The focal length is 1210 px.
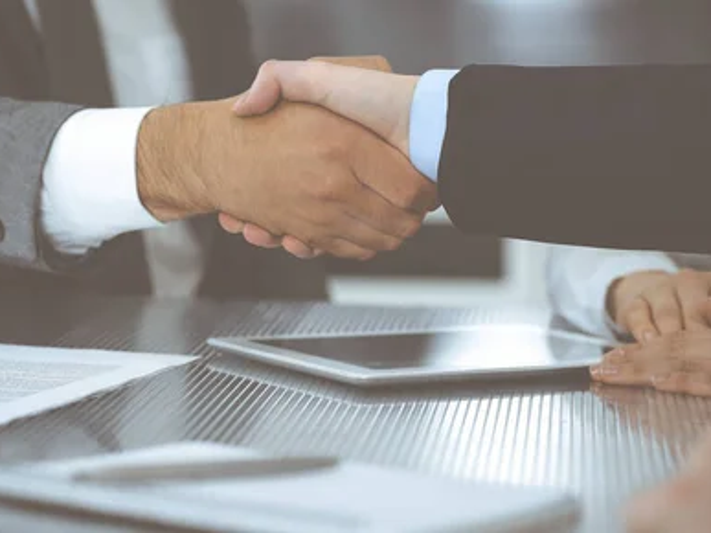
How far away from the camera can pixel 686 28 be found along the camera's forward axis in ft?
8.86

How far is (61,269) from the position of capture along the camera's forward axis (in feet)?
4.23

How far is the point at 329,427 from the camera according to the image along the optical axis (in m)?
0.74

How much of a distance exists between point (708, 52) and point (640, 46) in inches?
5.7

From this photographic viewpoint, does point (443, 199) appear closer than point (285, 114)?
Yes

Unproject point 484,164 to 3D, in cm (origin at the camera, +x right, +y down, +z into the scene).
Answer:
(11, -8, 100)

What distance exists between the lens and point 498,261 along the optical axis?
2896mm

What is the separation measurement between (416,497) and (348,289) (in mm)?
2437

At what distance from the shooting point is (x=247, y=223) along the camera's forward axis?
4.27ft

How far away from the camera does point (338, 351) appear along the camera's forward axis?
936mm

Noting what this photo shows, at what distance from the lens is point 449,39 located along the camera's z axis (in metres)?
2.81

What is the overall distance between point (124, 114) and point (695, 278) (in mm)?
622

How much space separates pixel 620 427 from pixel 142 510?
0.35 m

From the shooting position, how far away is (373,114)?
1199 millimetres

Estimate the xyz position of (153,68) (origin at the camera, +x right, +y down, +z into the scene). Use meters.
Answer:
(-0.34, -0.34, 2.05)

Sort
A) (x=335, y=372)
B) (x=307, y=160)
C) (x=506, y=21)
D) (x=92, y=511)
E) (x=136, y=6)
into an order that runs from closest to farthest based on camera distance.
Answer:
(x=92, y=511) → (x=335, y=372) → (x=307, y=160) → (x=136, y=6) → (x=506, y=21)

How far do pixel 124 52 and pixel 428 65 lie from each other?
96 centimetres

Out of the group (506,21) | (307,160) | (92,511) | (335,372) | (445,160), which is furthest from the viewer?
(506,21)

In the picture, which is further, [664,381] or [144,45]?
[144,45]

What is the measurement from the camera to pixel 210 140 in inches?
49.2

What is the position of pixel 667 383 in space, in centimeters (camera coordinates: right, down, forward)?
(22, 8, 87)

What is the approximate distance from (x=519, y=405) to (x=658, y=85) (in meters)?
0.31

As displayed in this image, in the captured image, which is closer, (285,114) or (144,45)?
(285,114)
